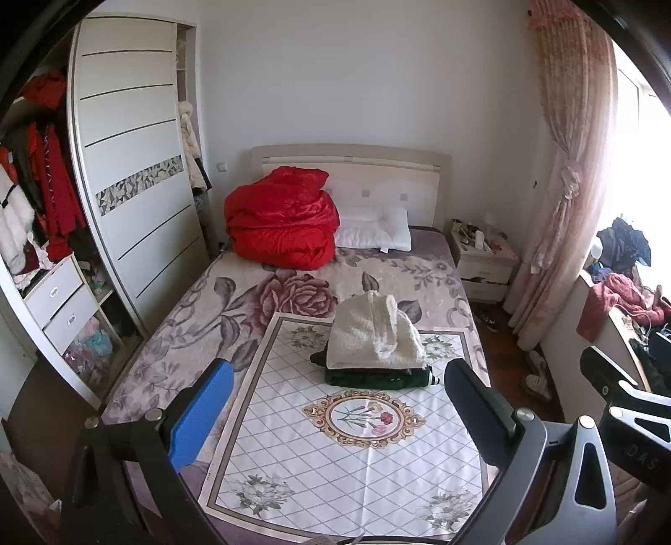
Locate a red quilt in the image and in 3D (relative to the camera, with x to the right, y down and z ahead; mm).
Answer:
(281, 218), at (-311, -378, 1400)

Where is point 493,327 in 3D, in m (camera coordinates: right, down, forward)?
(1.835, 0.482, 2.656)

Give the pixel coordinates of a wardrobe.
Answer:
(134, 167)

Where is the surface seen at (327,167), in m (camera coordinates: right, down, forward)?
(-0.082, -1.003, 2.036)

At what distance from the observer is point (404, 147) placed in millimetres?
1941

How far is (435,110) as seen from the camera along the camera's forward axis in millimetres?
1699

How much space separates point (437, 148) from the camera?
190.7 cm

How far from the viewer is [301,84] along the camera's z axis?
1724 mm

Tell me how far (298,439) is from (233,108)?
262.2 centimetres

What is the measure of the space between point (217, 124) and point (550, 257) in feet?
11.52

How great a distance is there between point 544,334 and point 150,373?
341.4 cm

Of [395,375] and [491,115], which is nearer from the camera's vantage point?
[395,375]

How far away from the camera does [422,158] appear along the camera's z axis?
1.91 metres

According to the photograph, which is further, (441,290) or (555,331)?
(555,331)

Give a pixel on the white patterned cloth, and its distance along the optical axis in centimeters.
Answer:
(344, 452), 63.1 centimeters

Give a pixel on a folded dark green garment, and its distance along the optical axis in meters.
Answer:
[377,376], 0.801 meters

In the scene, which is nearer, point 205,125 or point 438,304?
point 438,304

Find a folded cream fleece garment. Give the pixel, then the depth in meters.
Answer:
[375,335], 0.833 meters

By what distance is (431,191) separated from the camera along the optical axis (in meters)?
2.04

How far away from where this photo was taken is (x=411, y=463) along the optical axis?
23.47 inches

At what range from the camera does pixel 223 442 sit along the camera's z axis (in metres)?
0.63

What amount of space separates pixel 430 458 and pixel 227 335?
860 millimetres
